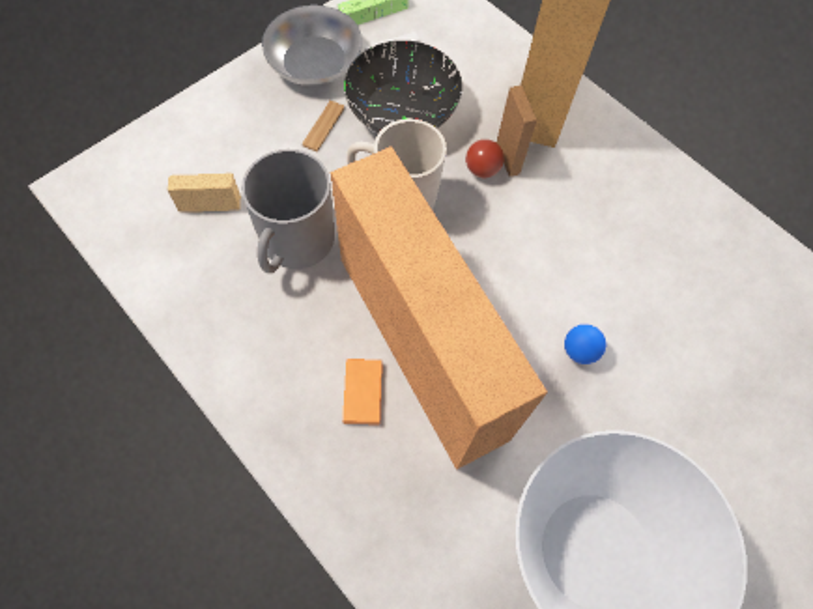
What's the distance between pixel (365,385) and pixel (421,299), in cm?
16

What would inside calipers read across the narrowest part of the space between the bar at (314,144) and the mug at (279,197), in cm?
7

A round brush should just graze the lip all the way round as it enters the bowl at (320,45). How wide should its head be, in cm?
12

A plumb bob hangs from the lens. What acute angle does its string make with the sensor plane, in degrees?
66

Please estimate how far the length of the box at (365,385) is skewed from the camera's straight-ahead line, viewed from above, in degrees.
2

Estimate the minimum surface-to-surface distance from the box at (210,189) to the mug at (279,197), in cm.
3

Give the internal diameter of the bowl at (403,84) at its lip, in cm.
13

